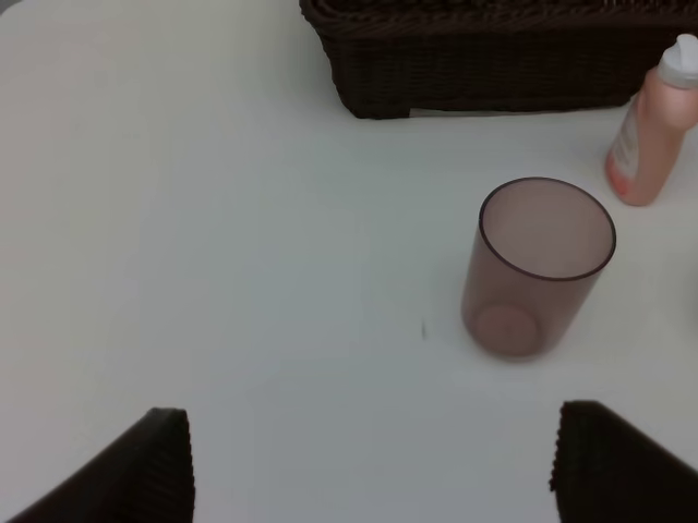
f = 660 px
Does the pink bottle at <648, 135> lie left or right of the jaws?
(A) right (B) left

A

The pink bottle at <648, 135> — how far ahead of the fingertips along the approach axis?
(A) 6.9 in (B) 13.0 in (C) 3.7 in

B

